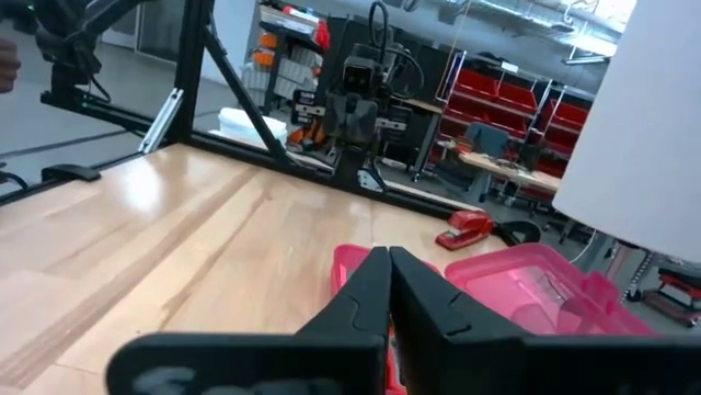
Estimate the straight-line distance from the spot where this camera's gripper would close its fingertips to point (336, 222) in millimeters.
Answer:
493

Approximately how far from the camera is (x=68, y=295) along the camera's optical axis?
0.294 metres

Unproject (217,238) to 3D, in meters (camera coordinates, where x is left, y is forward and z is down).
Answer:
(0.170, 0.444, 0.048)

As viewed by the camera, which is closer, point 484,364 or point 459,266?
point 484,364

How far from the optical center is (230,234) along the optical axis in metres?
0.464

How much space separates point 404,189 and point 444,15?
14.085 ft

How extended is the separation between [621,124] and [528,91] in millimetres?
4448

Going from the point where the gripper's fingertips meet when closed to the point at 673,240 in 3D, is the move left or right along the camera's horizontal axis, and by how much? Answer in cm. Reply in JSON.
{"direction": "right", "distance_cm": 24.1}

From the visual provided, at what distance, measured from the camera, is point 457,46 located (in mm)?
4391

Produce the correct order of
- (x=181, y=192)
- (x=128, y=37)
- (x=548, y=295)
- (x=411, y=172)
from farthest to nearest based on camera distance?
(x=128, y=37), (x=411, y=172), (x=181, y=192), (x=548, y=295)

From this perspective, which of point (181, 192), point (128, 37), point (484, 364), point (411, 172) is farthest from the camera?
point (128, 37)

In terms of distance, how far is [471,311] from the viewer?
66 mm

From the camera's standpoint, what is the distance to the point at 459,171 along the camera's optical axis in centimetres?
340.7

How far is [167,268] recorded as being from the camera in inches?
14.28

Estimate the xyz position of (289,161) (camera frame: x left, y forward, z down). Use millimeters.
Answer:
(135, 757, -82)

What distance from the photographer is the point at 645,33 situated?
291 millimetres

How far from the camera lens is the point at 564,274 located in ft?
1.337

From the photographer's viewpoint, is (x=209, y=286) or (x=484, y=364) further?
(x=209, y=286)

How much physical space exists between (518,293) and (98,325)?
0.440 meters

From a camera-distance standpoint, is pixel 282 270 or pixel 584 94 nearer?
pixel 282 270

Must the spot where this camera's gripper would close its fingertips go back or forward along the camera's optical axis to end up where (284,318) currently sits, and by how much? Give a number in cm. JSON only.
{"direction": "forward", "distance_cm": 23.8}

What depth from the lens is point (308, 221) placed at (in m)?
0.571

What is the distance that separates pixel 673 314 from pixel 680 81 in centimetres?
364.6

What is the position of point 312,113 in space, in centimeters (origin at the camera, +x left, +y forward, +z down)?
(6.3, 55.2, -13.4)

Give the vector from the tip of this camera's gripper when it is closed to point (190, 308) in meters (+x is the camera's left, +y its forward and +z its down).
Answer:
(0.159, 0.212, 0.080)

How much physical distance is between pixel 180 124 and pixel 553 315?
72.8cm

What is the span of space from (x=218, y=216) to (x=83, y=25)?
0.531m
